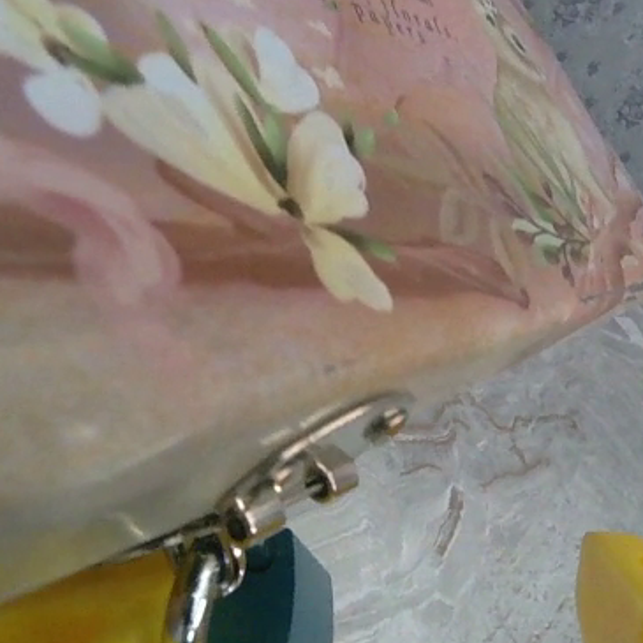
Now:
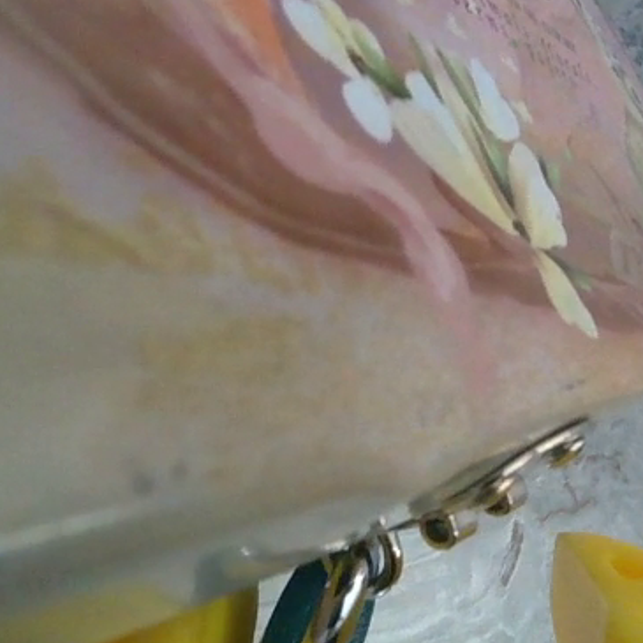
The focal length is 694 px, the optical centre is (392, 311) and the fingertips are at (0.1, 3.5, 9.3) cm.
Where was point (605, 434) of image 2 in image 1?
[559, 393]
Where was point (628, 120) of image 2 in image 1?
[501, 70]
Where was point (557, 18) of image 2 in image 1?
out of view
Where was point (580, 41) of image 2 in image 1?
out of view
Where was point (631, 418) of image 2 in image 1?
[588, 376]
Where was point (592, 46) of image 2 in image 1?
out of view
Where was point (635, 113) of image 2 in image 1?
[513, 61]
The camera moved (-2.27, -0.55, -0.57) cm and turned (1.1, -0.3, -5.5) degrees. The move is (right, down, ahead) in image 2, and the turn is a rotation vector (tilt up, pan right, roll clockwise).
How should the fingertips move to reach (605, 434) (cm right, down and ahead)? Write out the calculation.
In image 1: (559, 393)
Lens distortion: small
With the camera's turn undone = (559, 393) rotated by (-1.1, 0.3, 5.5) degrees = (554, 423)
Parallax in x = 554 - 605 = -51 px
Pixels from centre = 554 - 392 = 162 px
Depth = (focal length · move right - pixels from centre · move ahead) / parallax = (694 · (-2.27) - 162 · (-0.57)) / (-51) = (-1575.38 - (-92.34)) / (-51) = -1483.04 / (-51) = 29.1 cm
Right of the camera = (x - centre x) · depth / focal length = (605 - 392) · 29.1 / 694 = 8.9 cm
Down from the camera = (y - centre y) · depth / focal length = (434 - 311) · 29.1 / 694 = 5.2 cm
From the fingertips = (right, down, depth) - fingertips = (8.9, 5.2, 29.1) - (0.1, 3.5, 9.3) = (8.8, 1.7, 19.8) cm
Between the fingers? no
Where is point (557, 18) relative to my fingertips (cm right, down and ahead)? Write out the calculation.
In image 1: out of view, so can't triangulate
Depth ≈ 12.4 cm
Right of the camera = (x - centre x) · depth / focal length = (557 - 392) · 12.4 / 694 = 2.9 cm
Down from the camera = (y - centre y) · depth / focal length = (18 - 311) · 12.4 / 694 = -5.2 cm
From the fingertips = (right, down, depth) - fingertips = (2.9, -5.2, 12.4) - (0.1, 3.5, 9.3) = (2.8, -8.7, 3.1) cm
Between the fingers? no
